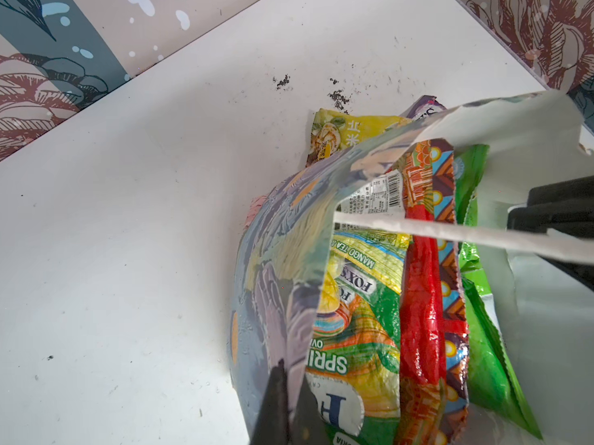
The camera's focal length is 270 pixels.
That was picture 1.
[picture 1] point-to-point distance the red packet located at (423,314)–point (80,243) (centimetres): 40.5
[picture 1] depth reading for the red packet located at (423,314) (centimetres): 17.9
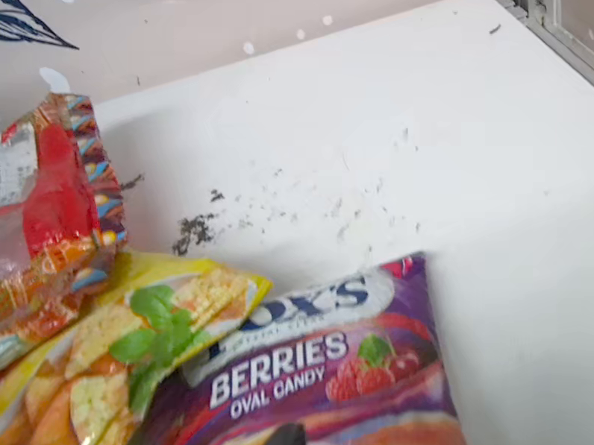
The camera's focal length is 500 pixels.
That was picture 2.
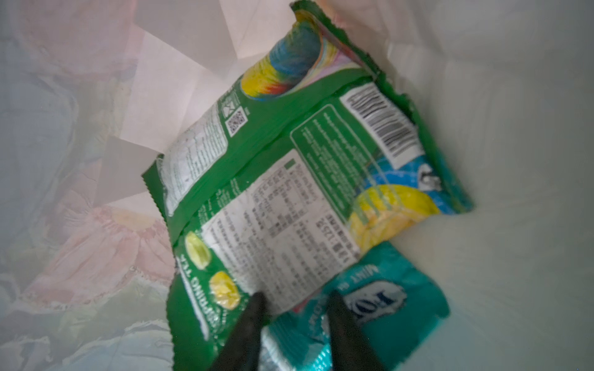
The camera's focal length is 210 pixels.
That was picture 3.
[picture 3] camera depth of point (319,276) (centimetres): 9.0
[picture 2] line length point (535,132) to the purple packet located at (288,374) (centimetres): 20.5
